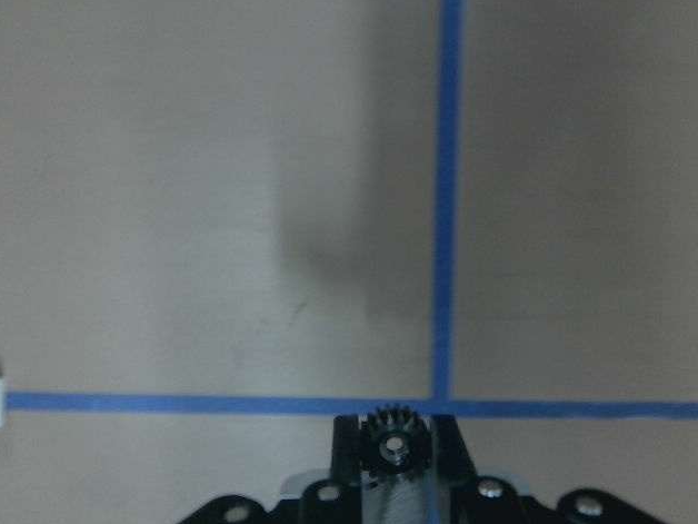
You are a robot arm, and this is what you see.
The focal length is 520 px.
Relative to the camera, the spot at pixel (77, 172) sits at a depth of 0.236 m.
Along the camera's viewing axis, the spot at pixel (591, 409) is 0.266 m out.
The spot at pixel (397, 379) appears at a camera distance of 0.259 m.
